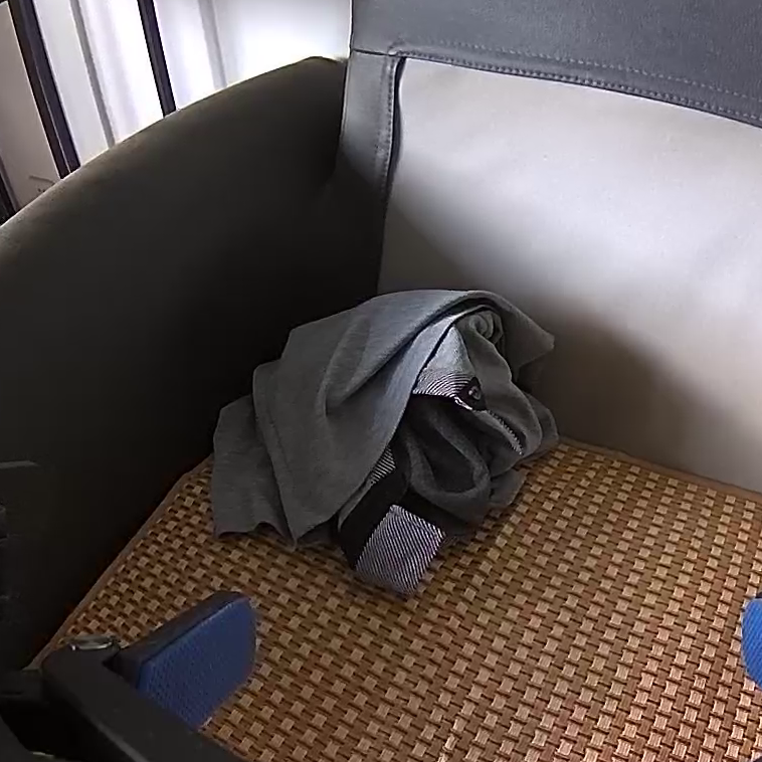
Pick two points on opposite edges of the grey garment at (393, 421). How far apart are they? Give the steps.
Real span ≈ 25.0 cm
Edges: (295, 541), (496, 297)
Apparent span = √((496 - 295)² + (541 - 297)²) = 316 px
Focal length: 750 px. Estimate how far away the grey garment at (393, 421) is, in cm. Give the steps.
Distance = focal length · real span / apparent span = 750 · 25.0 / 316 = 59.3 cm
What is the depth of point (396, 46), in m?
0.596
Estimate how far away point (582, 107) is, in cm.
55.6
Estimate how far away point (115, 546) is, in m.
0.561
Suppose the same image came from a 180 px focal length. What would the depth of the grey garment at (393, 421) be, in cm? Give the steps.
Distance = focal length · real span / apparent span = 180 · 25.0 / 316 = 14.2 cm
